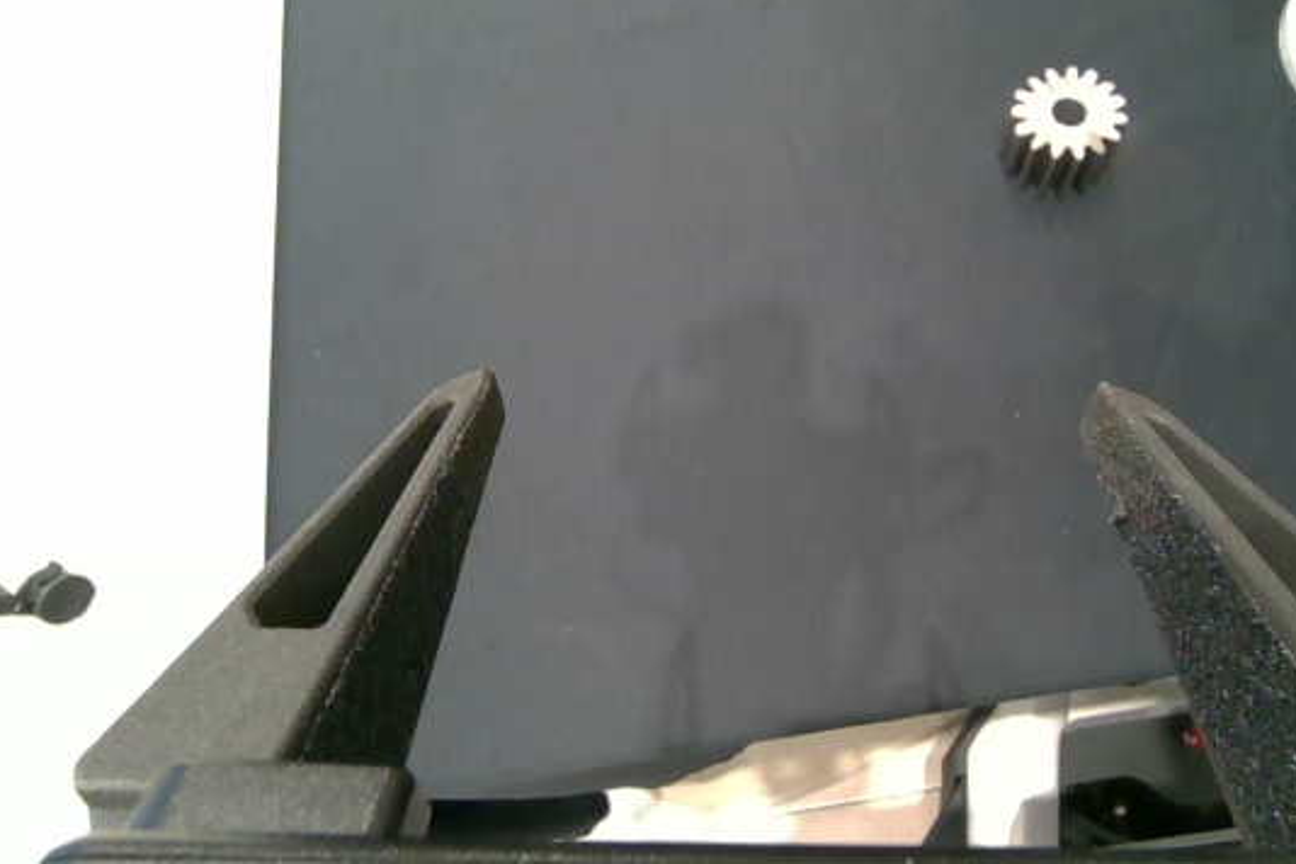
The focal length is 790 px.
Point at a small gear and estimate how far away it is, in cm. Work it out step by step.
Location: (1071, 120)
Edge pixels: (1051, 190), (1079, 72)
Span in the image = sqrt((1079 - 1051)^2 + (190 - 72)^2) = 121 px
Real span ≈ 5.3 cm
Depth = focal length * real span / span in the image = 790 * 5.3 / 121 = 34.6 cm
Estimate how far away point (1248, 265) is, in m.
0.358
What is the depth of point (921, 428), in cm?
35.0
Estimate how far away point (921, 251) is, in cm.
37.6
